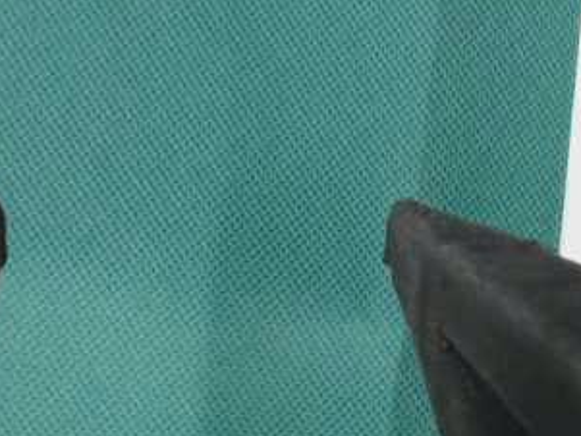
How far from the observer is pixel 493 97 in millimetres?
258

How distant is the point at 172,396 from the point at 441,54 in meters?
0.087

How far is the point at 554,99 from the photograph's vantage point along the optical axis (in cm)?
26.1

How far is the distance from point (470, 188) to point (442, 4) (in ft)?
0.124

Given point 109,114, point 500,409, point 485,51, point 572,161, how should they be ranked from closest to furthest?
point 500,409
point 572,161
point 109,114
point 485,51

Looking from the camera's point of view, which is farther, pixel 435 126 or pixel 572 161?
pixel 435 126

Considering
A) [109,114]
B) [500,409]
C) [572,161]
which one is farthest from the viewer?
[109,114]

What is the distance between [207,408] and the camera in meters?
0.237

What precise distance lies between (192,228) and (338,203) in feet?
0.098

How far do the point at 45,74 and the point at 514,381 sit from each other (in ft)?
0.467

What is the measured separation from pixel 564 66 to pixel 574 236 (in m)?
0.059

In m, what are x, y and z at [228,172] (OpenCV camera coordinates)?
(-0.012, -0.009, 0.243)

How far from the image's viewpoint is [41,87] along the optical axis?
0.771 feet

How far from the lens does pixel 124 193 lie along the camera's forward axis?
23.7cm

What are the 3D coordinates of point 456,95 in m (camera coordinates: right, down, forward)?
(0.034, -0.025, 0.256)

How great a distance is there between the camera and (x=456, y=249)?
0.133 metres

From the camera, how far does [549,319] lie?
0.354 ft

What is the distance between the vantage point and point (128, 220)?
0.237 meters

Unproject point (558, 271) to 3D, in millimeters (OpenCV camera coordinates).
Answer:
(25, 5, 121)

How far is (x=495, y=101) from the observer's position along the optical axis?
0.258m

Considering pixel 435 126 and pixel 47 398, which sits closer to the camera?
pixel 47 398

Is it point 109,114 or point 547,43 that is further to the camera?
point 547,43

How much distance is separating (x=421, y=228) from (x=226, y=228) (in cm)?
10.0
